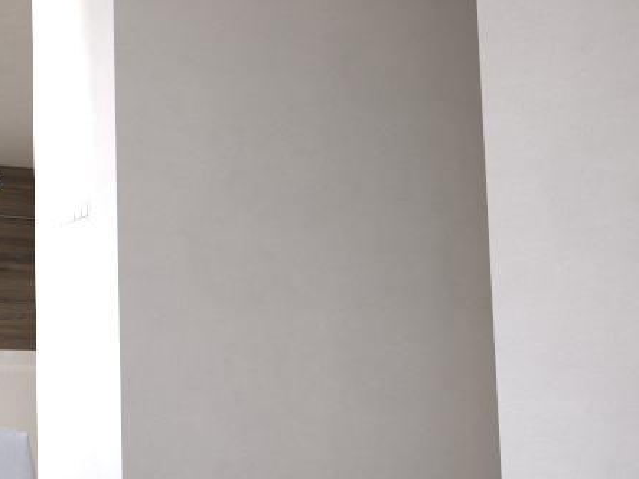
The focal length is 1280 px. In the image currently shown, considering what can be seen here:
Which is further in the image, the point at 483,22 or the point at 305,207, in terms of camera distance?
the point at 305,207

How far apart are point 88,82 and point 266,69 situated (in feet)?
2.34

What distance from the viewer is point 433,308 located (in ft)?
17.9

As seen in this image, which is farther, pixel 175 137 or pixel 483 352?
pixel 483 352

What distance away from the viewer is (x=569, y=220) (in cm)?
391

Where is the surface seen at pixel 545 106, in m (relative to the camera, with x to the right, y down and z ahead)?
(0.67, -0.40, 3.97)

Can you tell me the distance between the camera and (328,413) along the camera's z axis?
16.6ft

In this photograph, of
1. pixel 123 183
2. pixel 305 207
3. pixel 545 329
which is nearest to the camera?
pixel 545 329

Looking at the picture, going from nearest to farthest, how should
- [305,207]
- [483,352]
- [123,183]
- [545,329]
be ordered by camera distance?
[545,329] < [123,183] < [305,207] < [483,352]

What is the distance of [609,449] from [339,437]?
1.48 m

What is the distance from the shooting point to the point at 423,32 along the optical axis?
18.5 ft

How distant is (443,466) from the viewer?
211 inches

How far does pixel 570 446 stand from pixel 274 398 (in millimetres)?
1414

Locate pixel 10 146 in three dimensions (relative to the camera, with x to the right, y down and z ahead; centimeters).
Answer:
(-218, -67, 893)

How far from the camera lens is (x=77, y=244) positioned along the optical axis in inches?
192

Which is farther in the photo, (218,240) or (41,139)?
(41,139)

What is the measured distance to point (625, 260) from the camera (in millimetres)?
3866

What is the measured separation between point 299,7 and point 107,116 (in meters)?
1.00

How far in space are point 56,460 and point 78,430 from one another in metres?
0.24

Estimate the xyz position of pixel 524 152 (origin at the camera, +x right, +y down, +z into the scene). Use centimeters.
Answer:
(61, -26, 396)

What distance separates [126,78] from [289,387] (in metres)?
1.33

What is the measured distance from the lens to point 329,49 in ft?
17.5

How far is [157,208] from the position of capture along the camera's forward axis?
473 cm
